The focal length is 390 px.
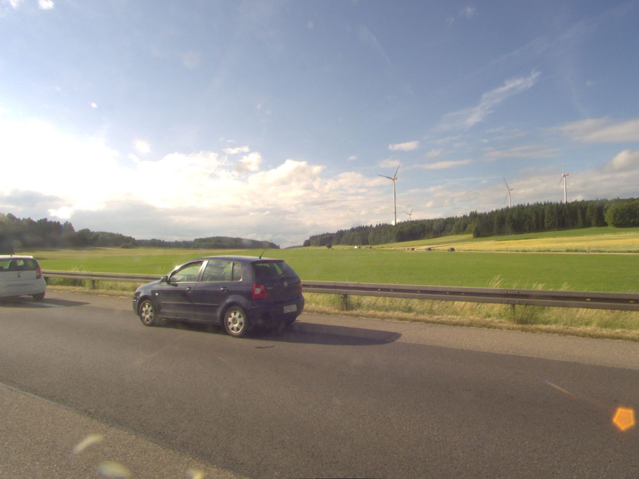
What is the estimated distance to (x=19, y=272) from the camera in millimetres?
12718

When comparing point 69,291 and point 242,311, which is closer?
point 242,311

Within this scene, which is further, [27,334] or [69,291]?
[69,291]

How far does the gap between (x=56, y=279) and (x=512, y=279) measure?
35.2 metres

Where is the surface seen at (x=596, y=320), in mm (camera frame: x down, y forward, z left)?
(1956, 9535, -6967)

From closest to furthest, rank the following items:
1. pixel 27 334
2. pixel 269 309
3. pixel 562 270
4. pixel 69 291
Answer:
pixel 269 309 → pixel 27 334 → pixel 69 291 → pixel 562 270

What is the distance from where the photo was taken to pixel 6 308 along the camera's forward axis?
37.0 ft

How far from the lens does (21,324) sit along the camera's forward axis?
28.0ft

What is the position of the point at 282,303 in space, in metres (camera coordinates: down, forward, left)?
(1.13, 7.15, 0.67)

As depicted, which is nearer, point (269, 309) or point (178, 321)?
point (269, 309)

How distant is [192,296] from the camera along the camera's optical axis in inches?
301

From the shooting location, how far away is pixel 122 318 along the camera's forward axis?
941cm

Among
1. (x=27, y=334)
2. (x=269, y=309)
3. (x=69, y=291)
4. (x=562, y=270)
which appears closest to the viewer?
(x=269, y=309)

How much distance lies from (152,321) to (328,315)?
3.84 metres

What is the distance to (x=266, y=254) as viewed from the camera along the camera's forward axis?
7.81m

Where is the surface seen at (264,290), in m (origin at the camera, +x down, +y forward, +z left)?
(0.87, 6.99, 0.97)

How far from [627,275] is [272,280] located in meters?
42.1

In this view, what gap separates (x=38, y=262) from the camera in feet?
43.7

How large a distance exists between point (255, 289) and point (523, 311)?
17.7ft

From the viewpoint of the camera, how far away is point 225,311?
719 centimetres

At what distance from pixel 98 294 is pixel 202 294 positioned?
9.40 m

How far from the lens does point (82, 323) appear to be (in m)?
8.73

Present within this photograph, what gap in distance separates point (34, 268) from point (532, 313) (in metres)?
14.7
